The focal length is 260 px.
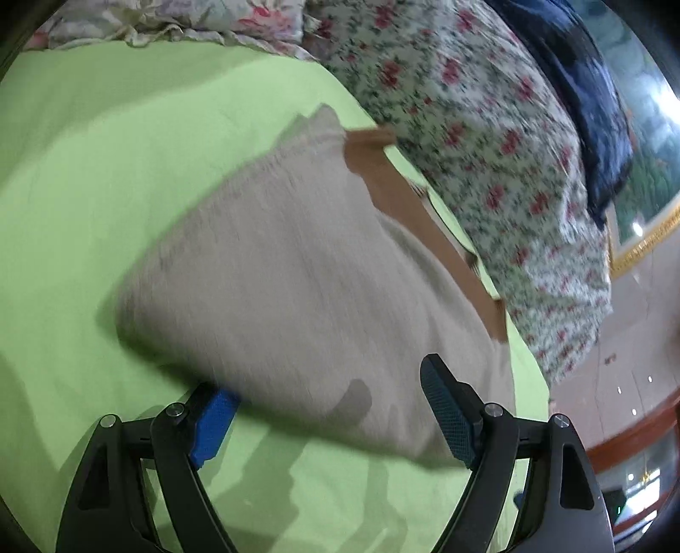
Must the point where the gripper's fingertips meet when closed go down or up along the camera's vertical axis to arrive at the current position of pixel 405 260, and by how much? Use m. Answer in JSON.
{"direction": "up", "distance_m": 0.055}

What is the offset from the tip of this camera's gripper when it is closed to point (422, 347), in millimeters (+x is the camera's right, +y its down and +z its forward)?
(58, 7, 36)

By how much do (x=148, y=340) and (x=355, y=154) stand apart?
22.0 centimetres

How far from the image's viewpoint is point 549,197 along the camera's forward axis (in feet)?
1.158

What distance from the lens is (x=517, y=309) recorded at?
55.0cm

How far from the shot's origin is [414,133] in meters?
0.363

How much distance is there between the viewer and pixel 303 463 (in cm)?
10.0

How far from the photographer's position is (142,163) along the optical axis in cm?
10.2

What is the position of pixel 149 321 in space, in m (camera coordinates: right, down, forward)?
(-0.064, 0.013, 0.072)

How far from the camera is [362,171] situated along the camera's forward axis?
22.5 cm

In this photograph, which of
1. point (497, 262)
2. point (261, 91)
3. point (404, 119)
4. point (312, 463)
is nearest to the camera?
point (312, 463)

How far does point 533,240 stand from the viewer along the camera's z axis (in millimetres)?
417

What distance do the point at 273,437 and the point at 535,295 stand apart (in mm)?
671

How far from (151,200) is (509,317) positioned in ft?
2.262

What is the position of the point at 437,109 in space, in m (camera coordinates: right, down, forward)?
(0.154, -0.265, 0.312)

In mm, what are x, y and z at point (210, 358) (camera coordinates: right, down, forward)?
(-44, 26, 82)

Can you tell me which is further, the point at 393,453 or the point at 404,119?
the point at 404,119

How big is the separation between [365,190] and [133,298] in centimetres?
18.9

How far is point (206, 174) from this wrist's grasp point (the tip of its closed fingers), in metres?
0.125

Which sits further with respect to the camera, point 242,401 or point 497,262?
point 497,262

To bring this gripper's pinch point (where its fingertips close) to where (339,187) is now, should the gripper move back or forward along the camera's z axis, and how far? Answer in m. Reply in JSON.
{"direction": "forward", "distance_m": 0.045}

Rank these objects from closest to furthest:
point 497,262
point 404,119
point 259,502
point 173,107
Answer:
point 259,502, point 173,107, point 404,119, point 497,262

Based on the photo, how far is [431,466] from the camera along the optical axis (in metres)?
0.153

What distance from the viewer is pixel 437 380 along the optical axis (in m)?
0.092

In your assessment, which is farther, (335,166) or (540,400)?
(540,400)

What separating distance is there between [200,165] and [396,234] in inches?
6.36

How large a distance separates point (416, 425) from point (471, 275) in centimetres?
25.7
